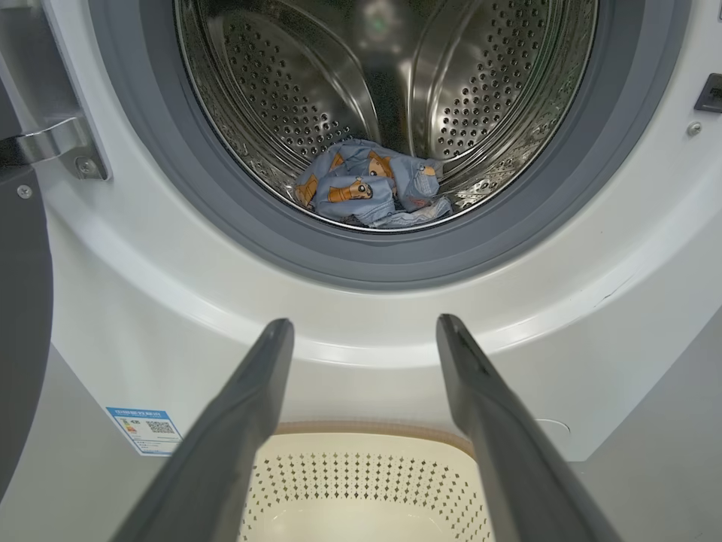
nearer the camera, the surface at (198, 193) or the blue energy sticker seen at (143, 431) = surface at (198, 193)
the steel drum seen at (377, 68) ↔ the blue energy sticker seen at (143, 431) distance (cm) = 54
the steel drum seen at (377, 68) camera range (cm) = 49
distance between the surface at (684, 207) and the surface at (638, 456) (cm) = 43
closer to viewer the surface at (389, 479) vs the surface at (192, 83) = surface at (192, 83)
Distance (the surface at (198, 193), the surface at (394, 242)) (cm) = 17
